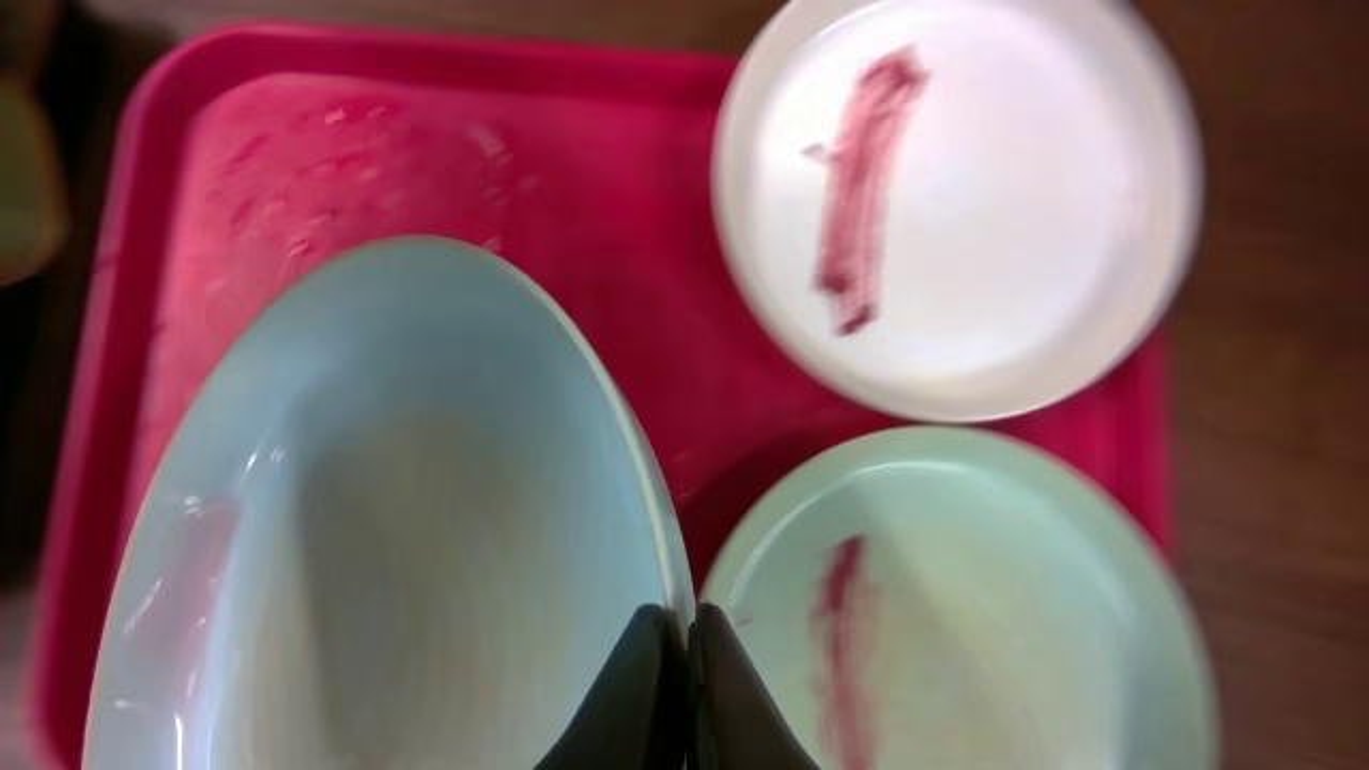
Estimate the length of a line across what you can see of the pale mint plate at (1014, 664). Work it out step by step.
Actual size ≈ 17.8 cm
Opposite edges: (709, 598), (1181, 598)
Apparent size = 1181 − 709 = 472 px
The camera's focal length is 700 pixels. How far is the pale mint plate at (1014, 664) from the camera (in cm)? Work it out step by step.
Distance = focal length × actual size / apparent size = 700 × 17.8 / 472 = 26.4 cm
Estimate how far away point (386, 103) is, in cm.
28.6
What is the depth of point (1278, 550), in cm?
28.5
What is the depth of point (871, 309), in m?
0.28
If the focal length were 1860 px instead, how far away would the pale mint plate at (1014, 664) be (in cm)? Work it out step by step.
Distance = focal length × actual size / apparent size = 1860 × 17.8 / 472 = 70.1 cm
